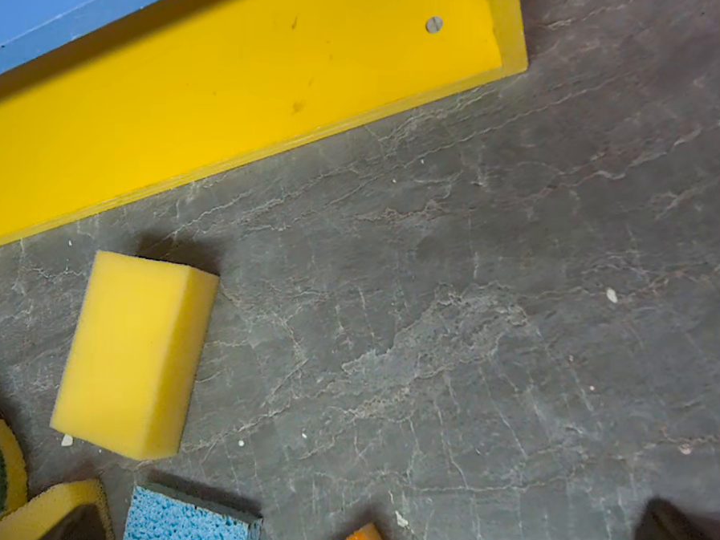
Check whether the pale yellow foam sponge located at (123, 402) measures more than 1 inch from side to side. yes
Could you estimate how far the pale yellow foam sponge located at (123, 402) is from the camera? 11.6 inches
